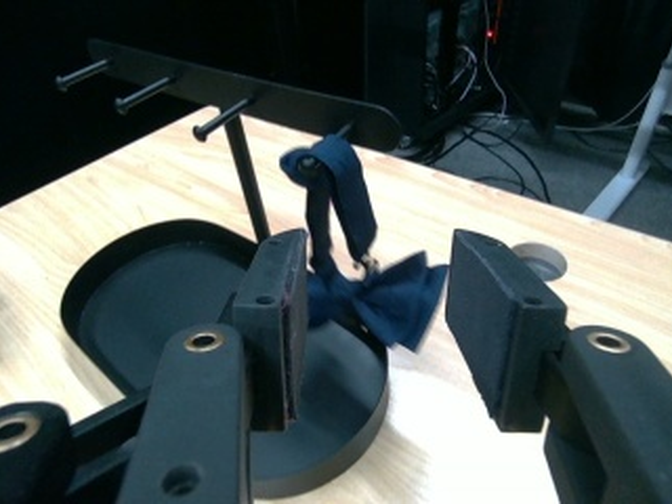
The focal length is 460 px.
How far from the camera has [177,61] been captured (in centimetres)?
26.9

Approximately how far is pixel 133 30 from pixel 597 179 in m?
1.489

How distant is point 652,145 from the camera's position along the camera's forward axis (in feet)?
5.516

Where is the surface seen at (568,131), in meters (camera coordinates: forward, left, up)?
(1.805, -0.928, 0.483)

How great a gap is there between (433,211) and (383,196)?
5.8 cm

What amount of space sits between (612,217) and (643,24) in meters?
0.731

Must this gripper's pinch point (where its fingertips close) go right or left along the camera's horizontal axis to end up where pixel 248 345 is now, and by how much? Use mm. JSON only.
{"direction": "left", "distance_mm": 24}

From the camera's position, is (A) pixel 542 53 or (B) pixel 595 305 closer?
(B) pixel 595 305

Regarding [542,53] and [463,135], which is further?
[463,135]

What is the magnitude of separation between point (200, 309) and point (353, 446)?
185mm

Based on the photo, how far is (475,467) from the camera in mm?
268

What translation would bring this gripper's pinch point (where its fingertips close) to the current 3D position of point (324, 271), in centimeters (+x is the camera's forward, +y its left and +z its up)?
(15.8, 1.7, -0.5)

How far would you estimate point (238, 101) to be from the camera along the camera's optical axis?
0.812ft

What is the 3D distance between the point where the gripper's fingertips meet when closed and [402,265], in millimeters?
136

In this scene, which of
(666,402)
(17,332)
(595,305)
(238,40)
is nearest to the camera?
(666,402)

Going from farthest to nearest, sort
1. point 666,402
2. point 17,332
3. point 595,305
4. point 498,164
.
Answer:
point 498,164, point 17,332, point 595,305, point 666,402

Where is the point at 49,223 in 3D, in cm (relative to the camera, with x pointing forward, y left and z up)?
(51.3, 32.2, 3.2)

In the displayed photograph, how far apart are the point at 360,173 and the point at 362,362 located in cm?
16.4

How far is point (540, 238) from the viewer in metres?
0.412

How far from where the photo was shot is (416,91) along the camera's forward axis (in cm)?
160.4

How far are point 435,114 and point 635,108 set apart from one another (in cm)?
72.3

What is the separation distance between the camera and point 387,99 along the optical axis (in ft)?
5.552

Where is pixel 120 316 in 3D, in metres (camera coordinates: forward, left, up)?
(0.390, 0.183, -0.055)

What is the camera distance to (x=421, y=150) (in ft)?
5.863

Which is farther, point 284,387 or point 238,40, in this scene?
point 238,40

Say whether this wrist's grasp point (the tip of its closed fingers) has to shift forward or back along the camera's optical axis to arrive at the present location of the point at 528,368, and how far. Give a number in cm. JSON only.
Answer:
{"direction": "back", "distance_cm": 3.7}

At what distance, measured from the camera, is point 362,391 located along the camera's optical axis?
312 mm
